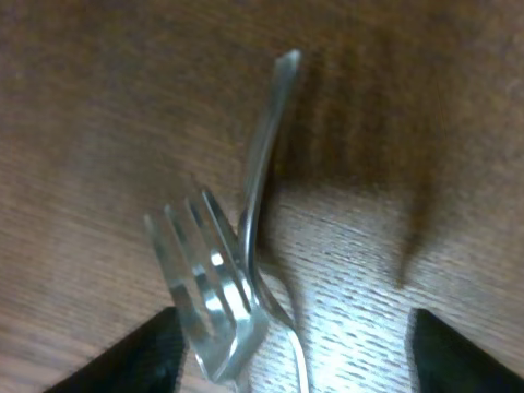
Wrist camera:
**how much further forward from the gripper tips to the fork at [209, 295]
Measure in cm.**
Something like 1.3 cm.

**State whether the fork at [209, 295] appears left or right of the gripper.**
It's left for the fork at [209, 295].

